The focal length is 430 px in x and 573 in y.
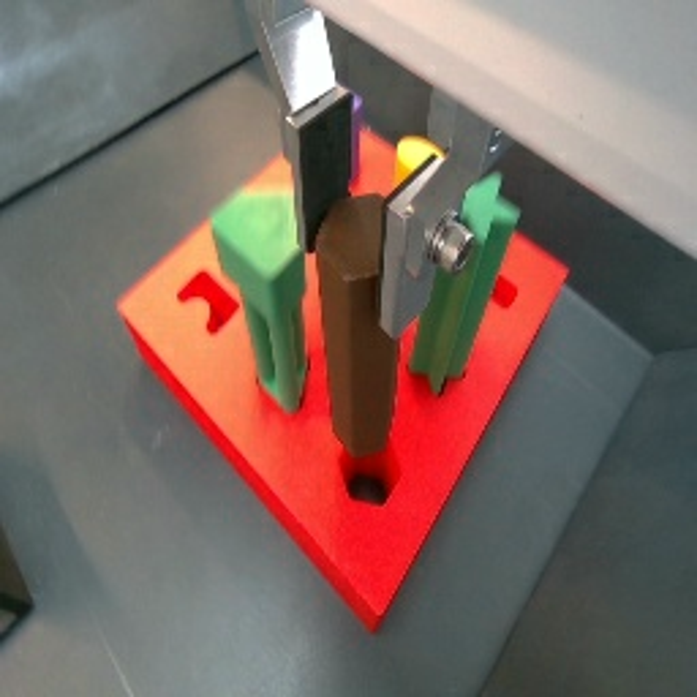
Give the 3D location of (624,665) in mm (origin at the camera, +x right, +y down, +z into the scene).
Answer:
(136, 114, 202)

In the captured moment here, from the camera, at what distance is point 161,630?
25.2 centimetres

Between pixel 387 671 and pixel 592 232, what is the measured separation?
28.1 centimetres

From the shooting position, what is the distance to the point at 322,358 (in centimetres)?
27.5

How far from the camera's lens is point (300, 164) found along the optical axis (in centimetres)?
13.7

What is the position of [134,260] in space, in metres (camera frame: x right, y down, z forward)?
(-0.184, -0.059, 0.377)

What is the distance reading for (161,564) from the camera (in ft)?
0.876

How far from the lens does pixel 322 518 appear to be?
0.231 metres

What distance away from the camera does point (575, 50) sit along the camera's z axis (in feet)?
0.190

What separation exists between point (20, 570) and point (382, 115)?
1.375 feet

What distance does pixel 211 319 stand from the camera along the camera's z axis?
0.296 metres

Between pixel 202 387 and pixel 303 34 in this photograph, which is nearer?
pixel 303 34

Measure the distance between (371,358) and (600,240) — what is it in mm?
256

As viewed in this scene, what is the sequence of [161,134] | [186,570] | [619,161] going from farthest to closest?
[161,134]
[186,570]
[619,161]

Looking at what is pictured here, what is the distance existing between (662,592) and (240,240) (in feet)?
0.800

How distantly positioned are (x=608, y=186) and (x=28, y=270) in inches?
17.35

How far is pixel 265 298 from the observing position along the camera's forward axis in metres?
0.180

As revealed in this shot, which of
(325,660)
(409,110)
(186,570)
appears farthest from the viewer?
(409,110)

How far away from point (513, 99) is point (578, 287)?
34.1 cm

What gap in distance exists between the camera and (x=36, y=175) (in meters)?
0.415

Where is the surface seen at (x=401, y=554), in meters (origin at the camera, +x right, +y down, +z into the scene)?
(0.032, 0.081, 0.223)

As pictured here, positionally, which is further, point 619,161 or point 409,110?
point 409,110

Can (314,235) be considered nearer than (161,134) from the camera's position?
Yes
